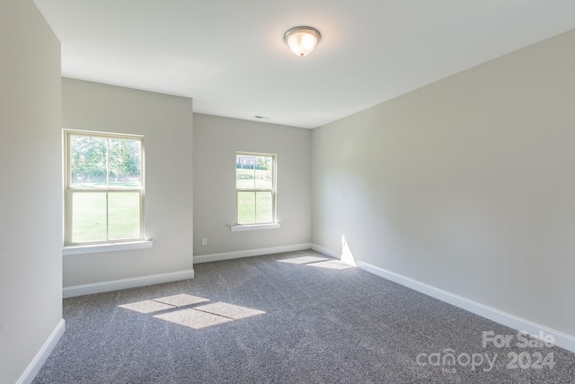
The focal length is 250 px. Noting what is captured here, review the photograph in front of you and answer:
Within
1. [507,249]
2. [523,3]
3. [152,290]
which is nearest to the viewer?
[523,3]

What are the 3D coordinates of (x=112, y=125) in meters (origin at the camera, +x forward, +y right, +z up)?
(3.19, -2.20, 0.84)

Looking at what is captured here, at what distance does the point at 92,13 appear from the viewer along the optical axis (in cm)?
188

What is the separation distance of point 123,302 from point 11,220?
1.72 m

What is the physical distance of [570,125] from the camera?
6.73 feet

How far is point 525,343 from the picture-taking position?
215 cm

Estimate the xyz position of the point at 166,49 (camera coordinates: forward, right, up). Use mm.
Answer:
(2361, -1127, 1332)

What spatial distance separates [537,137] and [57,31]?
165 inches

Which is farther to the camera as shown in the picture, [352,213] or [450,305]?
[352,213]

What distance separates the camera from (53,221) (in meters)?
2.11

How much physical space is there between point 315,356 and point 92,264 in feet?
9.40

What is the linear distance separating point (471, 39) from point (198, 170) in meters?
3.94

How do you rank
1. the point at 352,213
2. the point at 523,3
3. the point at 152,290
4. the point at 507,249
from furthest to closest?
the point at 352,213
the point at 152,290
the point at 507,249
the point at 523,3

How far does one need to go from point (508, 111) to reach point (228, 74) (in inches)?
113

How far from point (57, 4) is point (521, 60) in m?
3.81

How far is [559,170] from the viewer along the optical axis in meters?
2.11

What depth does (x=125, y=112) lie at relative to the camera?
3.25m

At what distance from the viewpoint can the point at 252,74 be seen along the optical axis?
2867 millimetres

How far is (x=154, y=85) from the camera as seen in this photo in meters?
3.21

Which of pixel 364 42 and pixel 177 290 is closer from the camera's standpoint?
pixel 364 42

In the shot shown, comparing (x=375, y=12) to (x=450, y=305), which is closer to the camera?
(x=375, y=12)

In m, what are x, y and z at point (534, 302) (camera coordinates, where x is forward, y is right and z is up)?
(2.25, 2.20, -0.98)

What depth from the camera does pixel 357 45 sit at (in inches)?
89.2
